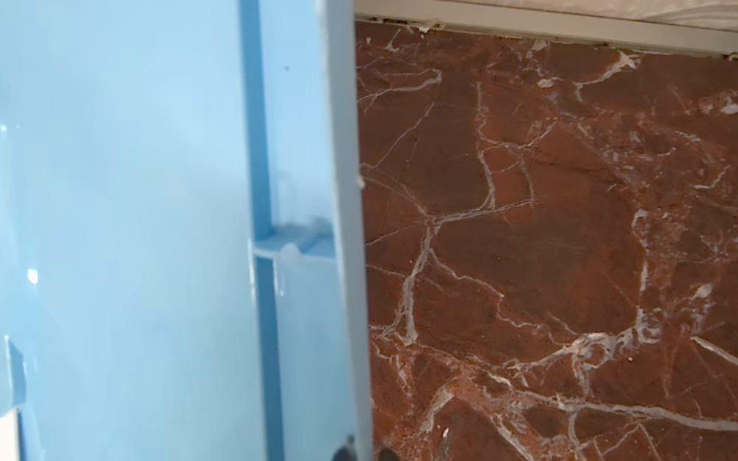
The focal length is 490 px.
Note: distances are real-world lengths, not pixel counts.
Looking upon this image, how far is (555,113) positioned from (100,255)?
0.342m

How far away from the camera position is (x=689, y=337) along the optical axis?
0.354 meters

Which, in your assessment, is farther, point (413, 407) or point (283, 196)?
point (413, 407)

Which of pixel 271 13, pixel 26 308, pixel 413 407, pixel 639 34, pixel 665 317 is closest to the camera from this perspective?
pixel 271 13

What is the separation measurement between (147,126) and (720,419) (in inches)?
15.42

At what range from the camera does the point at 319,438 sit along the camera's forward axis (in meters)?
0.102

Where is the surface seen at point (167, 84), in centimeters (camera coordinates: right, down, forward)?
(-4.5, -3.1, 10.7)

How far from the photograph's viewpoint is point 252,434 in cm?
11.7

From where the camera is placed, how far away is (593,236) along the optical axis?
1.191 feet

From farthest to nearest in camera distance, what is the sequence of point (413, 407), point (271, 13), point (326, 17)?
point (413, 407) > point (271, 13) > point (326, 17)

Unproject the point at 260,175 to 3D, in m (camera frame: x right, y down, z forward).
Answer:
(-0.023, -0.011, 0.101)

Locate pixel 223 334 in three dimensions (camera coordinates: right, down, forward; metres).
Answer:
(-0.033, 0.021, 0.113)

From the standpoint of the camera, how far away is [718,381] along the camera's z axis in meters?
0.349

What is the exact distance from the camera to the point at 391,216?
35.5 centimetres

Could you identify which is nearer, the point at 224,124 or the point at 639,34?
the point at 224,124

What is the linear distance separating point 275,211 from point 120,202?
4.6 cm

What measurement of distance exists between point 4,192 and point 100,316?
0.043 meters

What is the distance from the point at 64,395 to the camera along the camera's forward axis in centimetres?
14.2

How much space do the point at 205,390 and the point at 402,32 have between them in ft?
1.077

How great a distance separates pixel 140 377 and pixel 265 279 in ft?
0.168

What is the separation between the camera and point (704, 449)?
1.116 ft

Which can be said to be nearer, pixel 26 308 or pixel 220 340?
pixel 220 340

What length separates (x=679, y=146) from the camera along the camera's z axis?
381 millimetres
